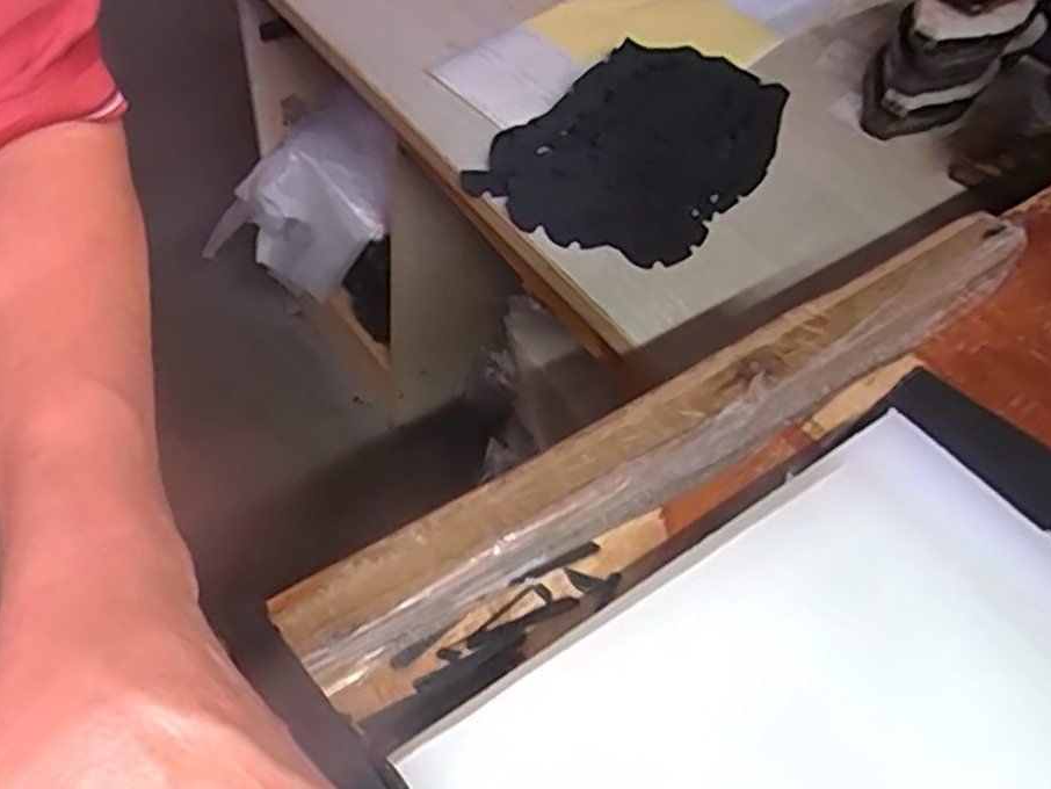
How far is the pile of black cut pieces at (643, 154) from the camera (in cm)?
80.6
